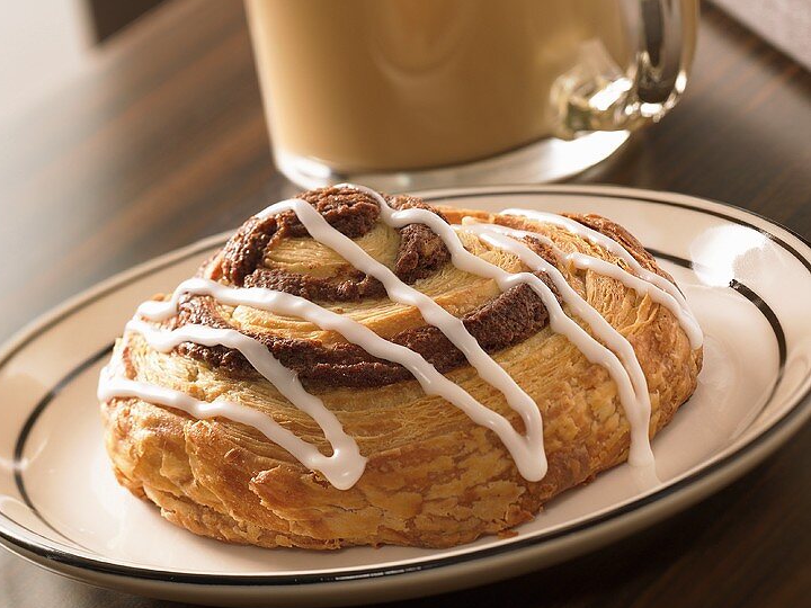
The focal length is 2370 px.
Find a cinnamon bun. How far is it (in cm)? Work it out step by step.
Position in the image: (397, 374)
Edges: (104, 413), (698, 330)
Size in pixels = sqrt((698 - 104)^2 + (413 - 330)^2) = 600 px
Physical size ≈ 10.5 cm
Depth = focal length * physical size / size in pixels = 2370 * 10.5 / 600 = 41.5 cm
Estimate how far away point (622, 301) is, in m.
0.424
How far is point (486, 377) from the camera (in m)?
0.404
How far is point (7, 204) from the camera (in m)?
0.604
